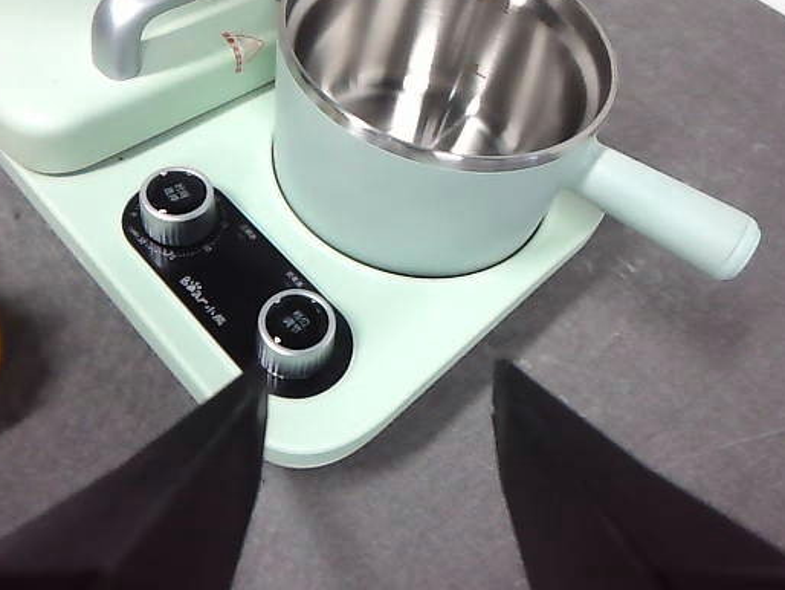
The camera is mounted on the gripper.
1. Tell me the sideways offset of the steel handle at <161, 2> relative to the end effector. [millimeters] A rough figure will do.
Left by 101 mm.
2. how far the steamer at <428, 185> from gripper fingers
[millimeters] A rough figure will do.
Approximately 164 mm.
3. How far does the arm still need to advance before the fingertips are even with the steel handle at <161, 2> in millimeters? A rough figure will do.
Approximately 229 mm.
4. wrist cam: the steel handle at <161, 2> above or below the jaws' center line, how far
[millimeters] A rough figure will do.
Up by 51 mm.
